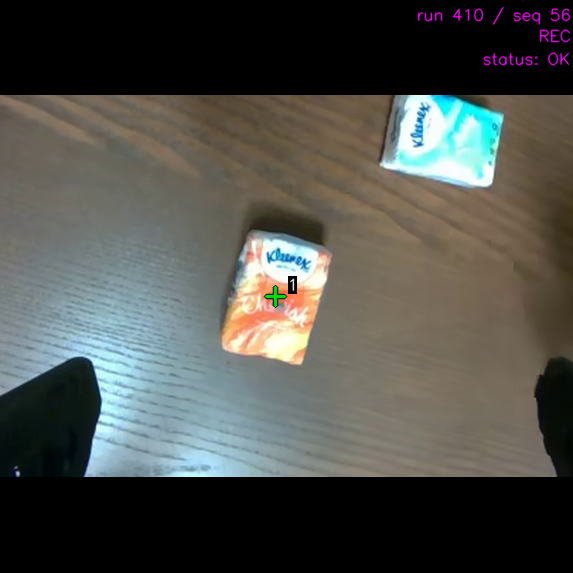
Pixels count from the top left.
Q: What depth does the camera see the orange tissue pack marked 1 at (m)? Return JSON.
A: {"value_m": 0.281}
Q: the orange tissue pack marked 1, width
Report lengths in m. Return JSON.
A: {"value_m": 0.055}
